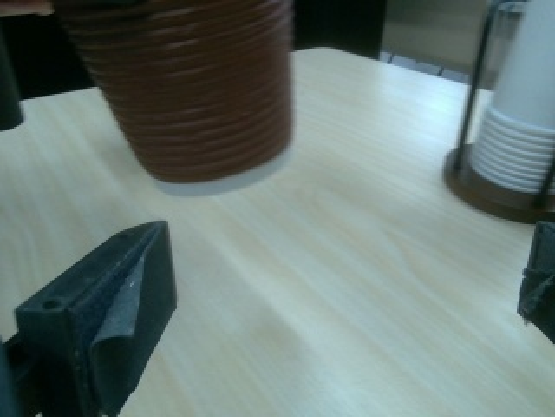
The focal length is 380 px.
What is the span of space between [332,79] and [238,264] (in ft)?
1.243

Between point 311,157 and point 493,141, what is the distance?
5.69 inches

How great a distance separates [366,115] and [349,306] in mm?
270

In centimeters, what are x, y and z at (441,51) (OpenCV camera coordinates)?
(73.6, -70.5, 162.7)

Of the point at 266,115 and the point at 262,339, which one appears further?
the point at 262,339

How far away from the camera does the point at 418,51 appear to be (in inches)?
67.73

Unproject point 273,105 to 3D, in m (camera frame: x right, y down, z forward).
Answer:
(-0.001, -0.034, 0.125)

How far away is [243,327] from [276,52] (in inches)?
5.08

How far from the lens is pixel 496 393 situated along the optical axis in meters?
0.151

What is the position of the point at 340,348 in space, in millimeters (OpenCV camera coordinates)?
(30, 65, 175)

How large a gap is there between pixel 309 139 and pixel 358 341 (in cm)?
22.2

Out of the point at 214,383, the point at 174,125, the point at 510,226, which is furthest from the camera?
the point at 510,226

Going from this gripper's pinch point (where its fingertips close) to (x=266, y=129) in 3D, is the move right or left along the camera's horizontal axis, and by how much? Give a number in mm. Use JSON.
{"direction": "left", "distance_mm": 23}

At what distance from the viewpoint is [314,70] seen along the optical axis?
1.819 feet

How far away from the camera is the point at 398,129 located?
1.226ft

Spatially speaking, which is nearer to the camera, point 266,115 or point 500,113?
point 266,115

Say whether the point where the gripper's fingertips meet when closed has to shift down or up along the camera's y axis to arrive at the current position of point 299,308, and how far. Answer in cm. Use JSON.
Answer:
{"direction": "down", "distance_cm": 4.5}

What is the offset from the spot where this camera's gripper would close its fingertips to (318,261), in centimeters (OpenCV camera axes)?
(0.5, 2.5, 11.2)

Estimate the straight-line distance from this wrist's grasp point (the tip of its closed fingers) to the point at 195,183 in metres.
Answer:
0.053

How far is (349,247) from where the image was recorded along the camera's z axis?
9.11 inches

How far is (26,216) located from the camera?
0.273 m

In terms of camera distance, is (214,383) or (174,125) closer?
(174,125)

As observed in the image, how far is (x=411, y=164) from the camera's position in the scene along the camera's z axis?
1.032 feet

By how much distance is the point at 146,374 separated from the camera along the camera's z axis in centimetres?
17.0

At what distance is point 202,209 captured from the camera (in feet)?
0.891

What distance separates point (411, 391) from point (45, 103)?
18.98 inches

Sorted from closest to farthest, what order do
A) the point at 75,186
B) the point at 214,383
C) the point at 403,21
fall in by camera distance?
the point at 214,383, the point at 75,186, the point at 403,21
